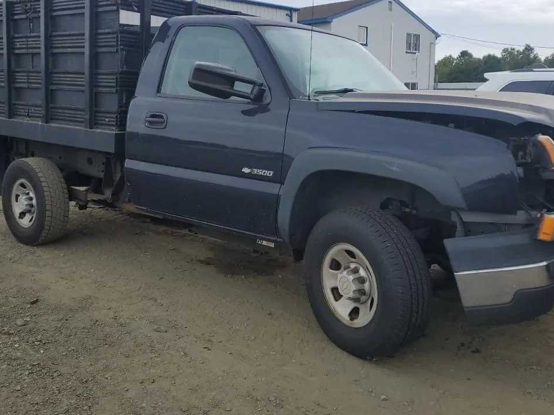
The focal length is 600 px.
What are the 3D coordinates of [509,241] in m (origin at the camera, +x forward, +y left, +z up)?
(3.07, -1.19, -0.18)

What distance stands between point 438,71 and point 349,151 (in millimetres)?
54581

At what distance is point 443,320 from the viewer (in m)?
4.29

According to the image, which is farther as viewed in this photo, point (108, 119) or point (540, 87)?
point (540, 87)

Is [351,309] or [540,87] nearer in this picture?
[351,309]

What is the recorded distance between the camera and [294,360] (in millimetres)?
3627

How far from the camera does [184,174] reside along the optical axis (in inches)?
174

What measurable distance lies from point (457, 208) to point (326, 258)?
2.91 ft

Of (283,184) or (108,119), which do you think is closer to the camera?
(283,184)

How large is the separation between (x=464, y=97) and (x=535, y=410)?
5.67 feet

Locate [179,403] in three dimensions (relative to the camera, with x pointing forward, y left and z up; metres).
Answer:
(3.14, 0.50, -1.00)

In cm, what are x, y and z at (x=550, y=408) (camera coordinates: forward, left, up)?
(314, -141, -104)

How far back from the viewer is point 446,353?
12.4 feet

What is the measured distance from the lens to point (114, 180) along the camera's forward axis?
538cm

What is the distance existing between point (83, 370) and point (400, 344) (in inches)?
70.2

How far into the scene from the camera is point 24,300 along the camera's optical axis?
4444 millimetres

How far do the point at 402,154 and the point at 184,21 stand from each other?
2.21 metres

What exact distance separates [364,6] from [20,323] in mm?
30391

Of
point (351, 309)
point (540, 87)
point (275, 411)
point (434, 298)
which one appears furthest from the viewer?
point (540, 87)

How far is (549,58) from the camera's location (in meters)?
46.4

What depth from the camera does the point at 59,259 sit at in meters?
5.47

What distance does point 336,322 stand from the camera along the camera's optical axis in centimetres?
366

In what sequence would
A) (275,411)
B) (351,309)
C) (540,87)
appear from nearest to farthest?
(275,411), (351,309), (540,87)
